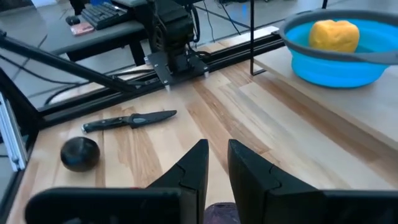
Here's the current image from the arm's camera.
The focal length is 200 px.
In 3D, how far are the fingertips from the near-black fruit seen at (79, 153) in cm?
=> 28.9
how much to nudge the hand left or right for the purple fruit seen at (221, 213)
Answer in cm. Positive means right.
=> 1.2
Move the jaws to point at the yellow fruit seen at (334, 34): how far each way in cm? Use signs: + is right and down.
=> 21.9, -6.1
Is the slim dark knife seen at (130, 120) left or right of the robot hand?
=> left
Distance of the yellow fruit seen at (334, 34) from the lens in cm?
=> 34.1
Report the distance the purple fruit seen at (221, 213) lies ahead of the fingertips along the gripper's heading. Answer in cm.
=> 6.1
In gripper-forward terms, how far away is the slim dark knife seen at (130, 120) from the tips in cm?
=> 27.9
